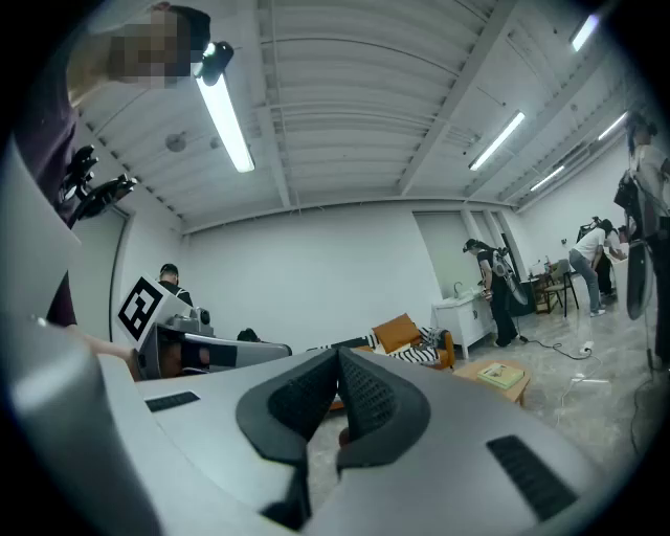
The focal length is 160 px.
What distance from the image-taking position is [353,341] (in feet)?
6.472

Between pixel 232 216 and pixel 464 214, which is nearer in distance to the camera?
pixel 232 216

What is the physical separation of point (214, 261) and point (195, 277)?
422 mm

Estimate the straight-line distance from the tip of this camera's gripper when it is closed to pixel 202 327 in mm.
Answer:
175

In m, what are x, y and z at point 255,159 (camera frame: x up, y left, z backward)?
(1.323, 1.006, -1.553)

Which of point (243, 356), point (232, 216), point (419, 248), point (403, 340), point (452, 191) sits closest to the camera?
point (243, 356)

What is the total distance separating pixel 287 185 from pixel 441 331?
2770 mm

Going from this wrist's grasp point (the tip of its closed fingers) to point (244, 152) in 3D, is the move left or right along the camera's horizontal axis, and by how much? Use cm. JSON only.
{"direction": "left", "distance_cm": 86.3}

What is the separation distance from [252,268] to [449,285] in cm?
335.0

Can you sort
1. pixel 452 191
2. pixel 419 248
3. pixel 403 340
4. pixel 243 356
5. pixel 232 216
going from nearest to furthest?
1. pixel 243 356
2. pixel 403 340
3. pixel 232 216
4. pixel 419 248
5. pixel 452 191

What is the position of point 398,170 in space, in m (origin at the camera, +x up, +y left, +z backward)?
(1.577, -0.931, -2.191)

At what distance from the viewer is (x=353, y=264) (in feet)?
7.600

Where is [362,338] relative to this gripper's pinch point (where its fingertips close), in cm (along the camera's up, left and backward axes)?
(-86.9, -31.5, -189.2)

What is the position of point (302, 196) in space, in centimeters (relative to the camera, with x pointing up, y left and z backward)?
(116.1, 59.6, -234.8)

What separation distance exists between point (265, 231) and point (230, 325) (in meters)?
1.467

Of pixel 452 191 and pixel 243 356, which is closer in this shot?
pixel 243 356

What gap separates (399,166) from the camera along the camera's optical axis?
2137 mm

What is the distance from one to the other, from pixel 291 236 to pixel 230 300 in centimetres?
130.5

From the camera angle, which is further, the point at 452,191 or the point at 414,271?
the point at 452,191

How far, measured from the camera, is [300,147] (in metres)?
1.560

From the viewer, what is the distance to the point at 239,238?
223.0cm

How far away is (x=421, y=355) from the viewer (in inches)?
58.79

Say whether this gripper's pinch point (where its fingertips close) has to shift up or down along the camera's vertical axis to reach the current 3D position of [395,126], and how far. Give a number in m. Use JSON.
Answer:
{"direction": "up", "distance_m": 1.772}

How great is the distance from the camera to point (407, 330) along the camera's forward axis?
1885mm

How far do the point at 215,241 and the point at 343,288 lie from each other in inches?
86.86

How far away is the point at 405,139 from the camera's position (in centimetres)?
165.5

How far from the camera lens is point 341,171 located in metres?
2.064
